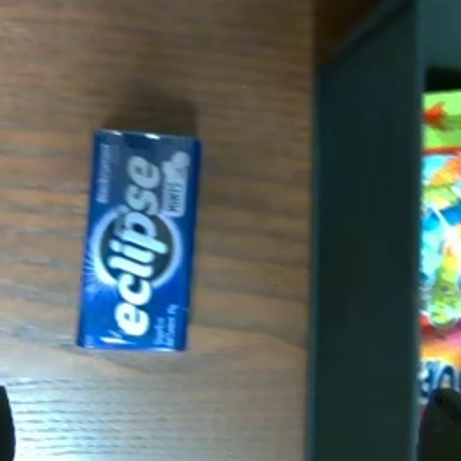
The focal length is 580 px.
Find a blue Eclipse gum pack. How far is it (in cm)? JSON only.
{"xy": [146, 165], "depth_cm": 20.3}
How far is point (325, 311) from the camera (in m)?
0.223
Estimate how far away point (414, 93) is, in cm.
16.1
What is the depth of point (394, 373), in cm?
16.6
